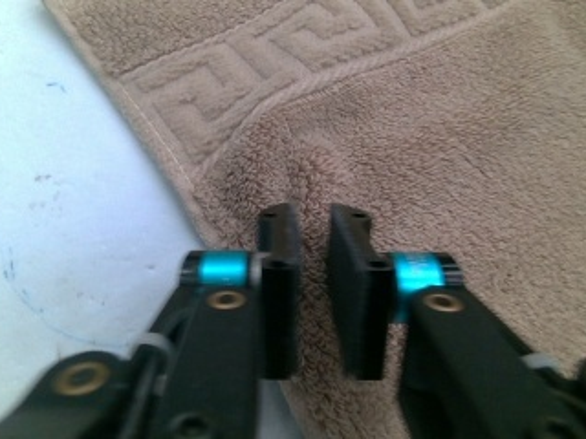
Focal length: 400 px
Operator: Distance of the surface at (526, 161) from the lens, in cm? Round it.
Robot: Roughly 14 cm.
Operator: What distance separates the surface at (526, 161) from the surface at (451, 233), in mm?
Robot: About 49 mm.
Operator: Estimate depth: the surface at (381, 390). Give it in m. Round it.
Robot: Approximately 0.09 m.
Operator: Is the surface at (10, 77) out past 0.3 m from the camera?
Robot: no
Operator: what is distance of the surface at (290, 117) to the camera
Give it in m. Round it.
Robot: The surface at (290, 117) sits about 0.12 m away.
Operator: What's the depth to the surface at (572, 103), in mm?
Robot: Roughly 158 mm.
